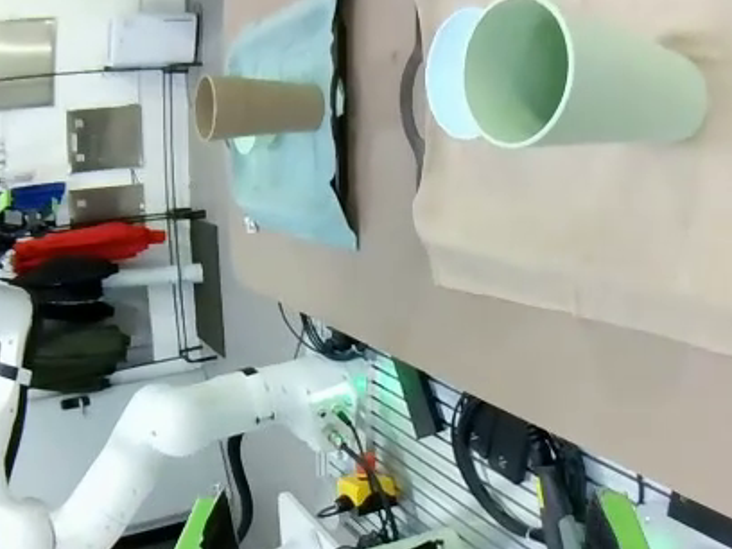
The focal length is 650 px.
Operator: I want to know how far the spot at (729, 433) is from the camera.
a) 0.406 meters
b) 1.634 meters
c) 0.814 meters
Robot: a
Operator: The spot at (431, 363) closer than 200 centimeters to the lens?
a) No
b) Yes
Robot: b
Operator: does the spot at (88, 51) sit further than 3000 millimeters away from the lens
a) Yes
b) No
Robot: a
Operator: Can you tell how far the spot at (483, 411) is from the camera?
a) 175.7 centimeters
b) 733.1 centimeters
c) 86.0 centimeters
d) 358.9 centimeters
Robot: c
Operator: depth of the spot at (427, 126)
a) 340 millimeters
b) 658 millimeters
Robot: b
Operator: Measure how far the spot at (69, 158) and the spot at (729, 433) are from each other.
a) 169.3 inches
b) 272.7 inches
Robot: a
